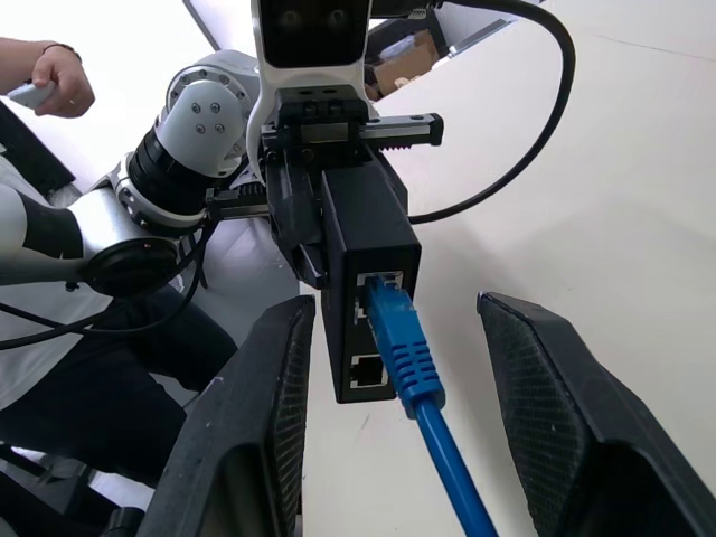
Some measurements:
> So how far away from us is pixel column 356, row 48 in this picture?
approximately 15.9 cm
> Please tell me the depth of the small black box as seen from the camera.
approximately 10.9 cm
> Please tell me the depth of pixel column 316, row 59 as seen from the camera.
approximately 15.9 cm
